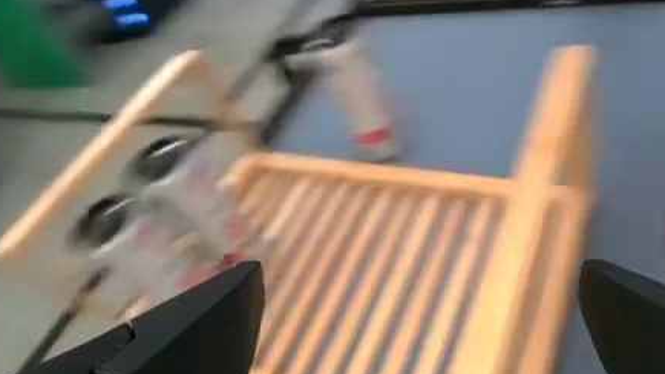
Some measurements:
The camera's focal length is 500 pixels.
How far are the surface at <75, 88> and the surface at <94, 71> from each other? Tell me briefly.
0.6 feet
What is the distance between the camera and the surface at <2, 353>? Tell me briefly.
About 6.0 feet.
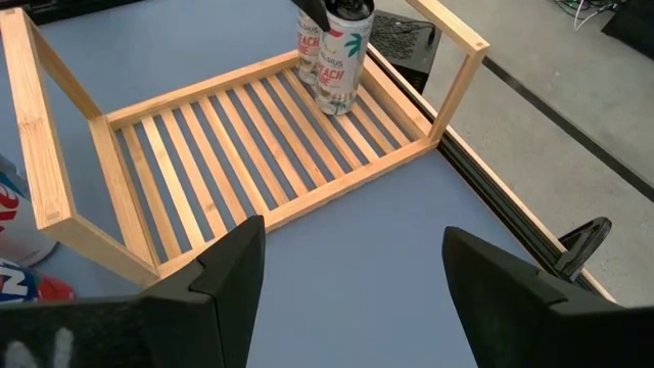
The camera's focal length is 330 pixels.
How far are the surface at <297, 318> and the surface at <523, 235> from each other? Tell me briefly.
0.9 feet
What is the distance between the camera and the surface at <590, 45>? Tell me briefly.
About 6.6 feet.
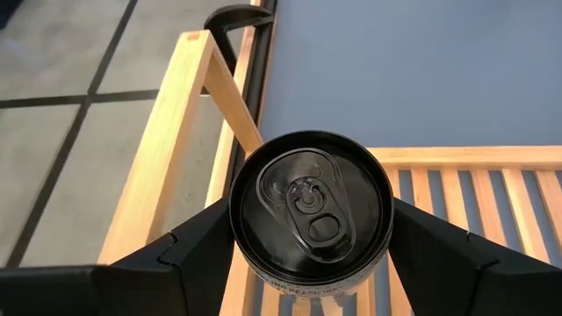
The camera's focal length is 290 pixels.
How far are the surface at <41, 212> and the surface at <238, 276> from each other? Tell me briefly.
5.3 feet
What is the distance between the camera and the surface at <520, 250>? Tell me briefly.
About 0.8 feet.
